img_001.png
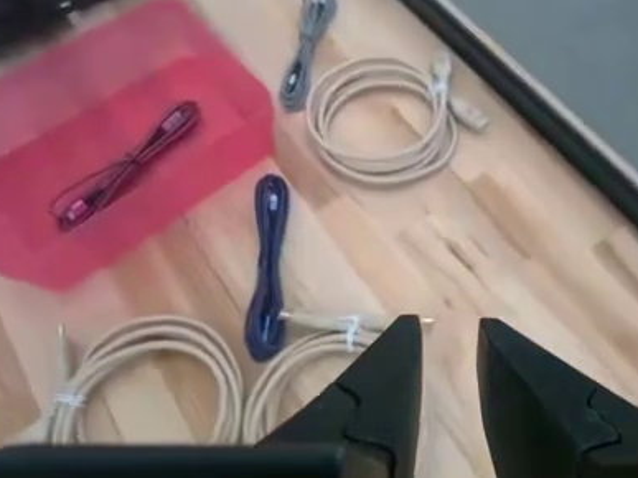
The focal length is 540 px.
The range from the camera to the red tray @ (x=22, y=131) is 56.1 centimeters.
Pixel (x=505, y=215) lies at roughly 46.9 centimeters from the camera.
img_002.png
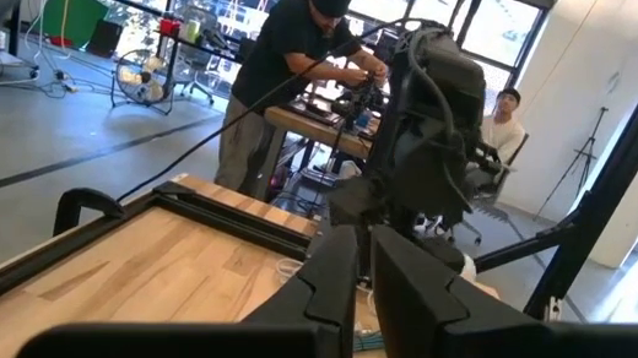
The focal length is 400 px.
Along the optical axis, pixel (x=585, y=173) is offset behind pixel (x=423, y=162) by 405.6 centimeters.
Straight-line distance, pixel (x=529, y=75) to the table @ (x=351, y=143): 331.3 centimeters.
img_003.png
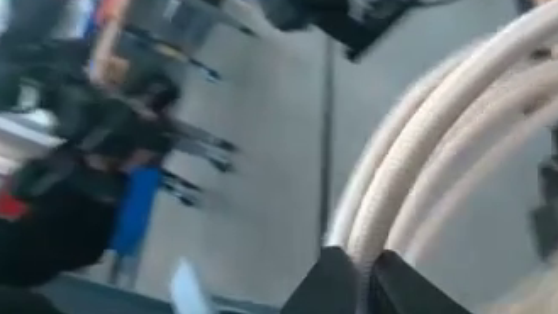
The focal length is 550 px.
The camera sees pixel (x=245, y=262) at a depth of 291.3 centimeters.
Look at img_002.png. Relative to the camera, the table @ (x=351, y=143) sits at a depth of 191.3 centimeters.
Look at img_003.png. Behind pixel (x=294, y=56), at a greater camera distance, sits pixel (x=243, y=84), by 66.2 centimeters.
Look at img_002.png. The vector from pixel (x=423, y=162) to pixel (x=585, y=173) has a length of 500.8 centimeters.
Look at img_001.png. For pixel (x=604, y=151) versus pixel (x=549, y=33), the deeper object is pixel (x=549, y=33).
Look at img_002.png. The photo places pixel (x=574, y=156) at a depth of 437.5 centimeters.
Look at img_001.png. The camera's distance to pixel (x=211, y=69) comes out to 57.9 centimeters.
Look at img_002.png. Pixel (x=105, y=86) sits 447.8 centimeters from the camera.
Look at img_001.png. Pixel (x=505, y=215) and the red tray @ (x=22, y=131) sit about 46.6 centimeters from each other.
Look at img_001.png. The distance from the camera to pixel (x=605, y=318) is 41.4 centimeters.
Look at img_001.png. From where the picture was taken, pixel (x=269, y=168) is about 52.2 centimeters away.
